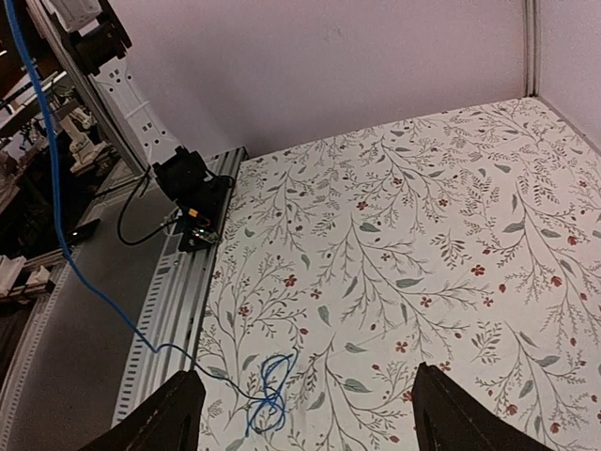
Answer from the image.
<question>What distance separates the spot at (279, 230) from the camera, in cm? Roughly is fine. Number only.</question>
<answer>51</answer>
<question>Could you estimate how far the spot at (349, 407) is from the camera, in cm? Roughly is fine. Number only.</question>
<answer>29</answer>
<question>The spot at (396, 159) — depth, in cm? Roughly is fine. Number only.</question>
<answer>55</answer>
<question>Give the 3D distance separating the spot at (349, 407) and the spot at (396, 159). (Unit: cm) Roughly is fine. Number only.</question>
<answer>41</answer>
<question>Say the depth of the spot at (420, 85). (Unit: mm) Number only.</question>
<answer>632</answer>
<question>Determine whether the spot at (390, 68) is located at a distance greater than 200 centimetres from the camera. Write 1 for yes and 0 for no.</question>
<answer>0</answer>
